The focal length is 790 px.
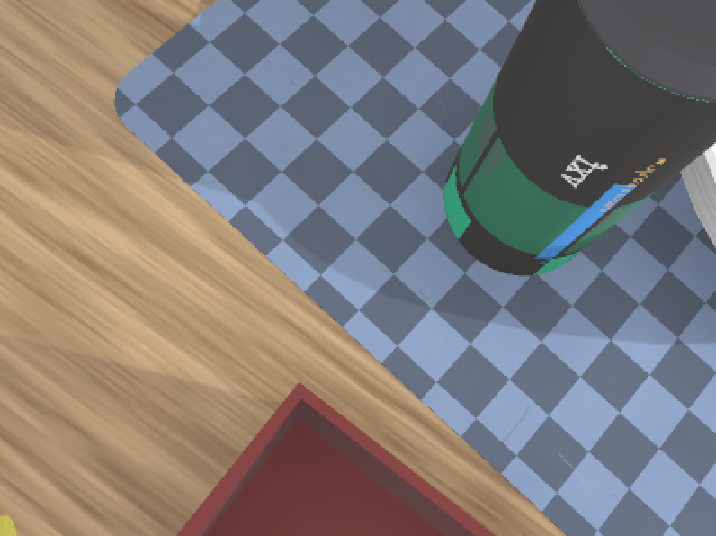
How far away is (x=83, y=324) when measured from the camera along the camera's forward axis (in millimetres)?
250

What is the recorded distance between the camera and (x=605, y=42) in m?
0.143

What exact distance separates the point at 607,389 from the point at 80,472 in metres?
0.169

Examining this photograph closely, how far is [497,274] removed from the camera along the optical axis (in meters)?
0.266

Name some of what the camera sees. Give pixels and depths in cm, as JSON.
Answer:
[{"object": "can", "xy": [630, 80], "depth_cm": 14.5}]

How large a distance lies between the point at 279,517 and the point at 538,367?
9.6cm

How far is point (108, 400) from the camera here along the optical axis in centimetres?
24.5

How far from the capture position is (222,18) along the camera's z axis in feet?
0.929

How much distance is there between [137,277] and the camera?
256mm

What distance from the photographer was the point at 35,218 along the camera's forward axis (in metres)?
0.258

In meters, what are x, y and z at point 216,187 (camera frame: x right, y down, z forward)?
(-0.047, -0.027, 0.266)

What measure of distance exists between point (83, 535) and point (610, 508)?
162mm

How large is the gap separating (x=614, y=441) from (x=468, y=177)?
0.331ft

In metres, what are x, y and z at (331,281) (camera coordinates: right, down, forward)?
(-0.009, 0.004, 0.261)

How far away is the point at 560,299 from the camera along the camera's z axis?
0.266 metres
